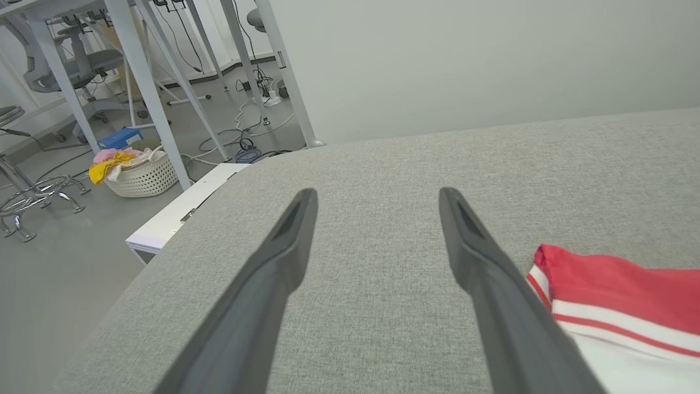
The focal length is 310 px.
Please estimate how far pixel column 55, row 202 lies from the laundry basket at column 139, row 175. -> Roughly 0.935 m.
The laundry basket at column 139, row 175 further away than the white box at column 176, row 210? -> Yes.
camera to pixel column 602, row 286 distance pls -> Somewhere near 0.170 m.
